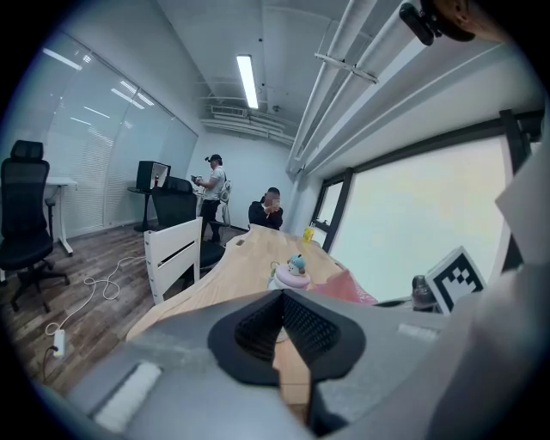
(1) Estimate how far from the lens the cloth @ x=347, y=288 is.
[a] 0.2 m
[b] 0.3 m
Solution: a
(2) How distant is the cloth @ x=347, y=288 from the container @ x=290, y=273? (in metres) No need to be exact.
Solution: 0.1 m.
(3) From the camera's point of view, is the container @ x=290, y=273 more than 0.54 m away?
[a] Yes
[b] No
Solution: b
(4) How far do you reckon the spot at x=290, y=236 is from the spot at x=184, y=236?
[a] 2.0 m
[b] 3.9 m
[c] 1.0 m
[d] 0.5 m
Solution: c
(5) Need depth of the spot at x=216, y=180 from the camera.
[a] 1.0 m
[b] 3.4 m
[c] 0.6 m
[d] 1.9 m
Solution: d
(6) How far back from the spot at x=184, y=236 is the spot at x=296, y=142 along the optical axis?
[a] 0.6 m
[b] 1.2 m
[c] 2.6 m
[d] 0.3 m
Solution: b
